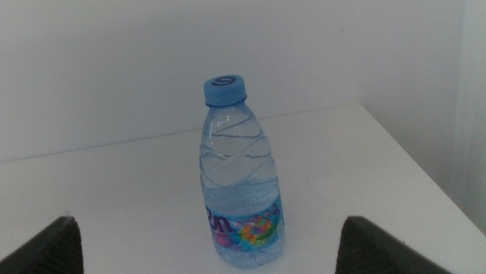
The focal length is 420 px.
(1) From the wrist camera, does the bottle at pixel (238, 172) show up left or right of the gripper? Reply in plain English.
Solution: The bottle at pixel (238, 172)? right.
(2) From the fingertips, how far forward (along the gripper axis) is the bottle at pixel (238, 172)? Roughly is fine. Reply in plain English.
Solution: Looks like 8 in.
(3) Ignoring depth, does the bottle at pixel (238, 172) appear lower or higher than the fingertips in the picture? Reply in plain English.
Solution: The bottle at pixel (238, 172) is higher in the picture.
